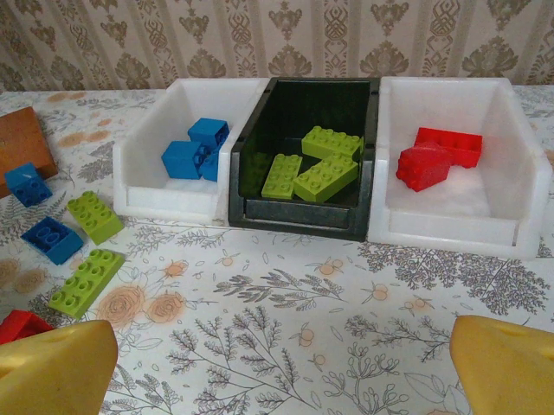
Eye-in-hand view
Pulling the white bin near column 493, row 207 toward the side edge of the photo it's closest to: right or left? right
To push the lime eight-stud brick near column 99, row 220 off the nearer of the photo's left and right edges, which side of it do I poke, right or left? right
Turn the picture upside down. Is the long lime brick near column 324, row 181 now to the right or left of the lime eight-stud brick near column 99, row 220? left
